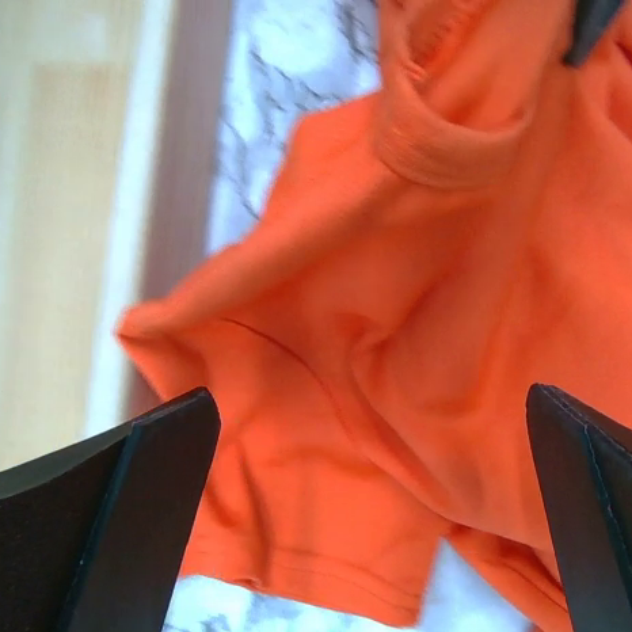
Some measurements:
What is the separation between the fingertips and the cloth at (502,271)? [cm] No need to be exact. Format: JSON
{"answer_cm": 7}
